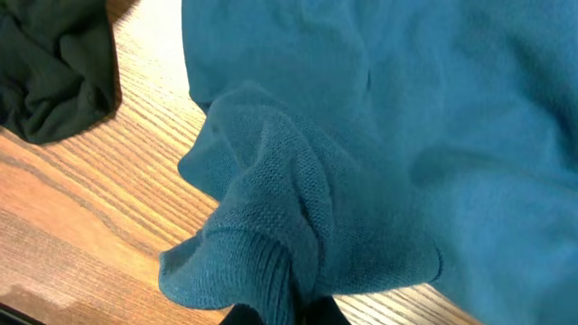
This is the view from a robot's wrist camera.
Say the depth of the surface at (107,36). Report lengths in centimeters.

The surface at (107,36) lies at roughly 23.2 cm from the camera.

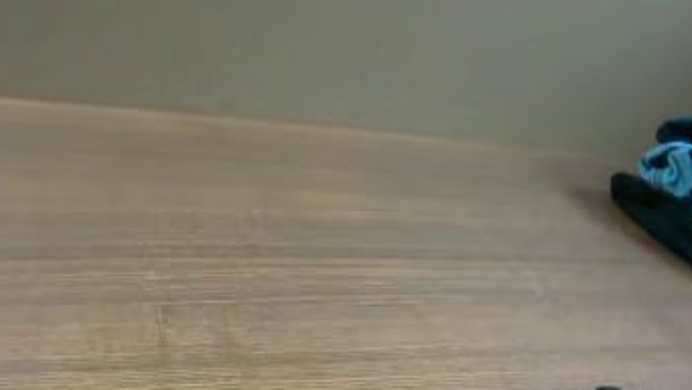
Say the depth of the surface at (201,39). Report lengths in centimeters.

The surface at (201,39) lies at roughly 58.9 cm from the camera.

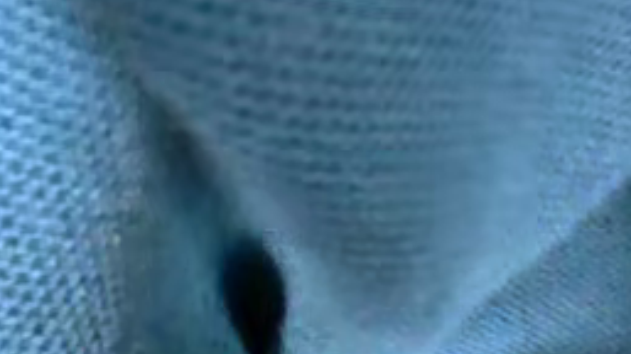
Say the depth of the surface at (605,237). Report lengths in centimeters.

The surface at (605,237) lies at roughly 10.5 cm from the camera.

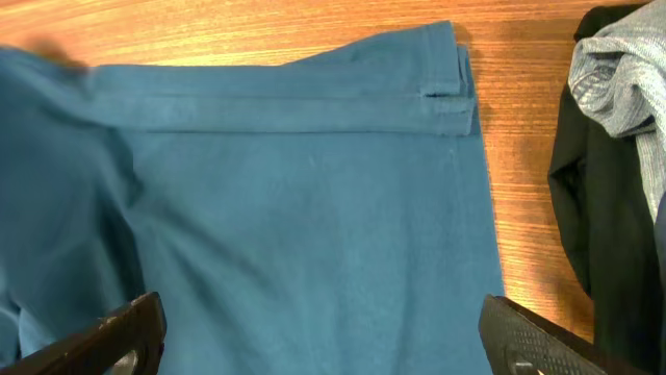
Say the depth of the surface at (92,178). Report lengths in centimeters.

The surface at (92,178) lies at roughly 35.2 cm from the camera.

